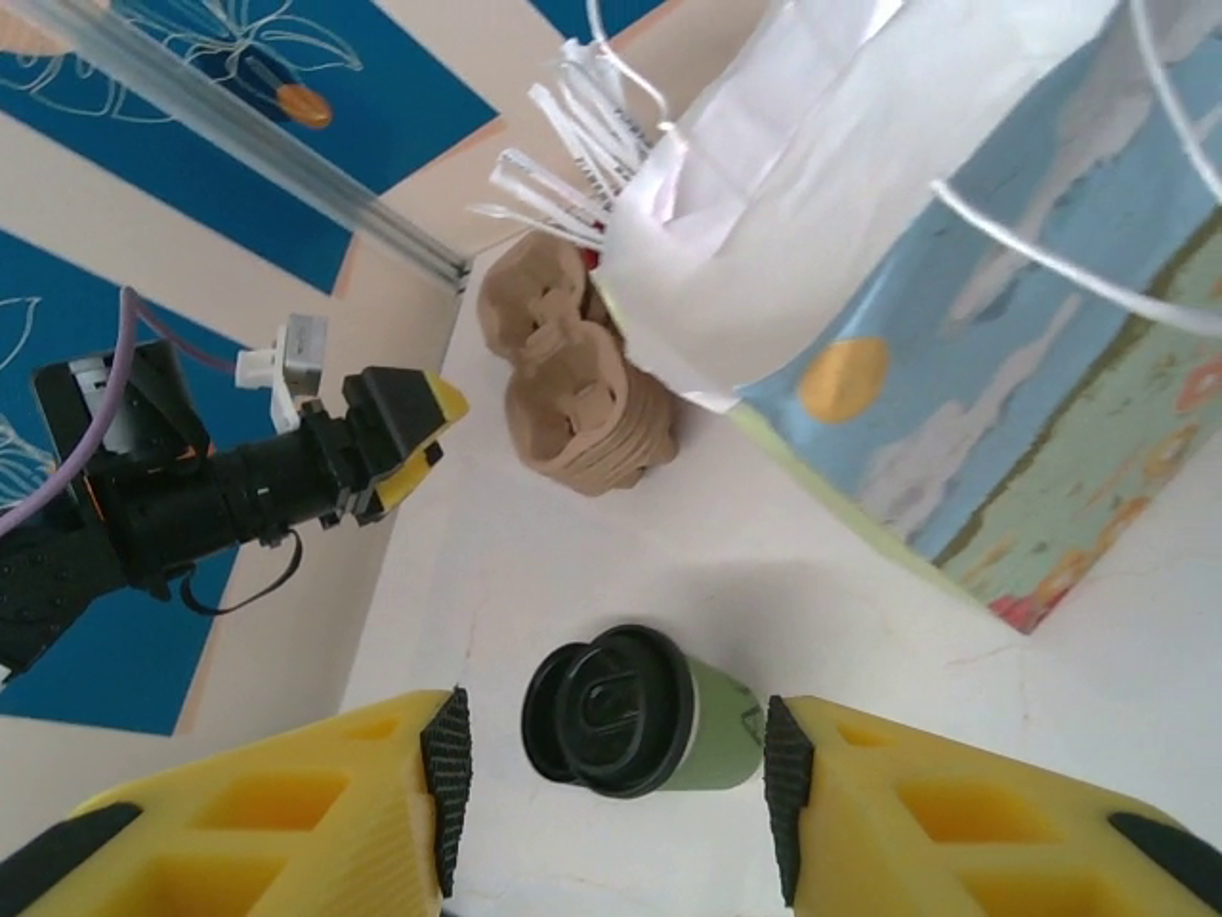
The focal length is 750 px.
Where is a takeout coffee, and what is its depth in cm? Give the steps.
Location: (652, 713)
Endpoints: (643, 625), (643, 795)
Apparent size = 795 − 625 = 170 px
Physical size ≈ 8.5 cm
Distance = focal length × physical size / apparent size = 750 × 8.5 / 170 = 37.5 cm
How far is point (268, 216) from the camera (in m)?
0.882
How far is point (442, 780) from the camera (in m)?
0.083
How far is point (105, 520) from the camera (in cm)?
38.2
